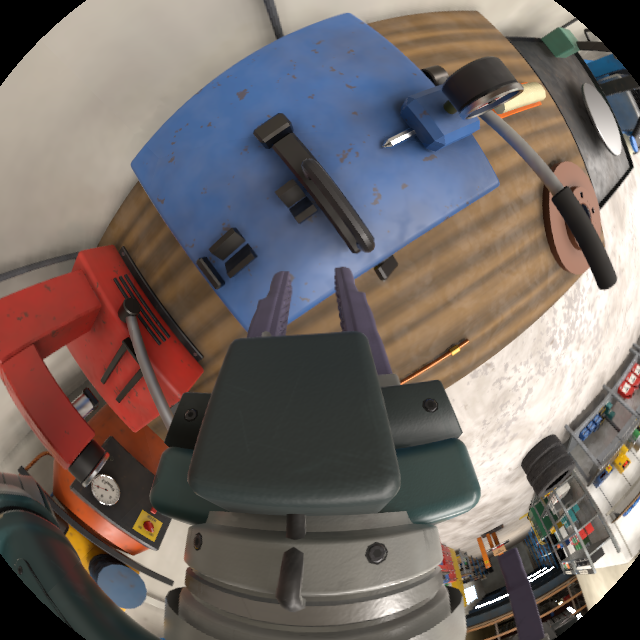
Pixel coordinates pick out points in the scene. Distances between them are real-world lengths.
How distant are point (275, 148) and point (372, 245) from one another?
13.0cm

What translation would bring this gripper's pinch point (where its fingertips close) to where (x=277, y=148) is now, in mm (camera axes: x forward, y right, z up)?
(11, -34, 129)

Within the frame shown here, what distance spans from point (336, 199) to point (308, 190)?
0.054 m

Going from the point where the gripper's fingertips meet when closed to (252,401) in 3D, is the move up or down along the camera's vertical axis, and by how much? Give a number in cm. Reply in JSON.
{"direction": "down", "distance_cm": 4.2}

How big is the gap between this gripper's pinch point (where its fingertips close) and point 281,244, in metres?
0.089

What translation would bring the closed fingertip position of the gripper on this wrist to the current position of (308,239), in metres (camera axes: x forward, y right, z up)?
(0.064, -0.007, 0.052)

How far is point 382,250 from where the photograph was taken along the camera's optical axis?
0.230 m

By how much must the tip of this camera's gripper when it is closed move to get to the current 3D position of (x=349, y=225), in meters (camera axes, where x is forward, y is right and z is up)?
(-0.003, 0.026, 0.040)

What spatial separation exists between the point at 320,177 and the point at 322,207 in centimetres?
4.8

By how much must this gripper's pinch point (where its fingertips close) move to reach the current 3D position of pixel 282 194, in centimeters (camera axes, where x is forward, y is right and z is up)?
(3.7, -3.1, 9.1)

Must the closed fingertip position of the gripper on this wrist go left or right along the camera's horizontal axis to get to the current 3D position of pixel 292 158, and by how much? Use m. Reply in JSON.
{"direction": "left", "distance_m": 0.020}

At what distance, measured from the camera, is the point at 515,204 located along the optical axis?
0.278 meters

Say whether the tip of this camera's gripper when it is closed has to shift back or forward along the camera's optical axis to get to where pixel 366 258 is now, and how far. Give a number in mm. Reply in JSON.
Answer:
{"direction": "forward", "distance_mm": 68}

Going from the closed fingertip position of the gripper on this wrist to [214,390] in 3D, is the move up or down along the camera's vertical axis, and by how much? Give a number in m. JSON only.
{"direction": "down", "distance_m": 0.041}

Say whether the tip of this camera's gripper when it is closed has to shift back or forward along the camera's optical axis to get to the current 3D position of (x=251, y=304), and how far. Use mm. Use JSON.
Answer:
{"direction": "forward", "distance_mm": 90}

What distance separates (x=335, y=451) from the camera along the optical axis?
2.9cm

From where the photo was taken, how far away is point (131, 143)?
201mm

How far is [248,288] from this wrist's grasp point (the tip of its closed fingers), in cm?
11.1

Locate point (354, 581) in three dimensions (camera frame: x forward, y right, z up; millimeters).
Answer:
(19, 5, -38)

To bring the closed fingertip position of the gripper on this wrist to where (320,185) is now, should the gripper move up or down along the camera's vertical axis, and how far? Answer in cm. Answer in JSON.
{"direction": "up", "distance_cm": 6.9}
